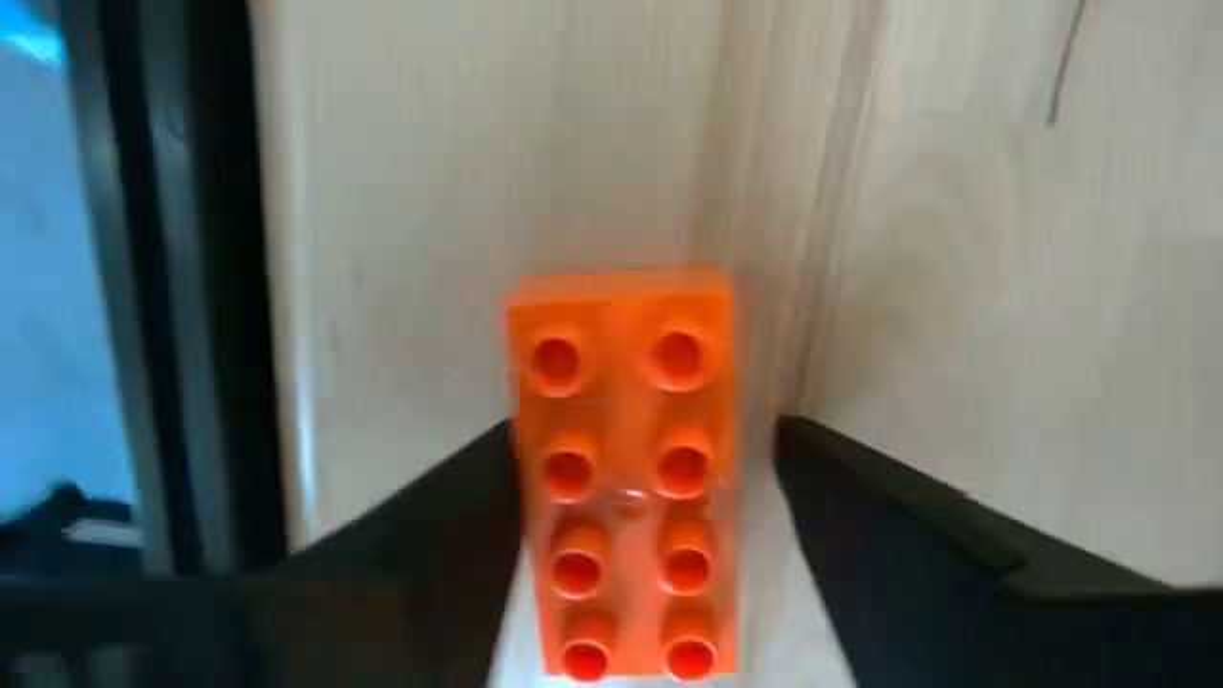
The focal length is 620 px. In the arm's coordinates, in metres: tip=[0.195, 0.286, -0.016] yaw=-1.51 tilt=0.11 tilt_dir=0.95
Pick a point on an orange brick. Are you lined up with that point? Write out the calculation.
Orange brick: pixel (622, 480)
Where the gripper would land: (667, 441)
Offset right in the image ≈ -0.007 m
Offset up in the image ≈ 0.005 m, after correcting for the viewing angle (in raw pixels, the point is below the landing spot)
Image right, in the arm's axes = (cos(yaw), sin(yaw)) = (cos(-1.51), sin(-1.51)) = (0.061, -0.998)
Image up, in the arm's axes = (-sin(yaw), cos(yaw)) = (0.998, 0.061)
Move = offset right · image right + offset up · image up = -0.007 · (0.061, -0.998) + 0.005 · (0.998, 0.061) = (0.005, 0.007) m
Goal = tip + move = (0.195, 0.286) + (0.005, 0.007) = (0.200, 0.293) m
Distance to move = √(0.005² + 0.007²) = 0.009 m
Lined up (within 0.02 m)? 0.009 < 0.02, so yes
